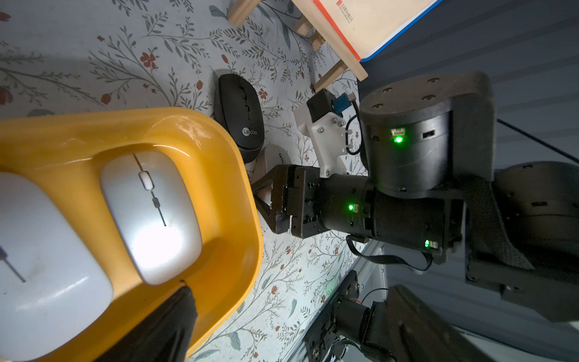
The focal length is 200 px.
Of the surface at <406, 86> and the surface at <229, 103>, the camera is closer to the surface at <406, 86>.
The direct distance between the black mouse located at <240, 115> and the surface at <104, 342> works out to 0.218 m.
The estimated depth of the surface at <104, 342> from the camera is 0.157 m.
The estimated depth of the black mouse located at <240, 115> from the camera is 0.227 m.
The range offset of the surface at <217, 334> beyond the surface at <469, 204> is 0.107 m.
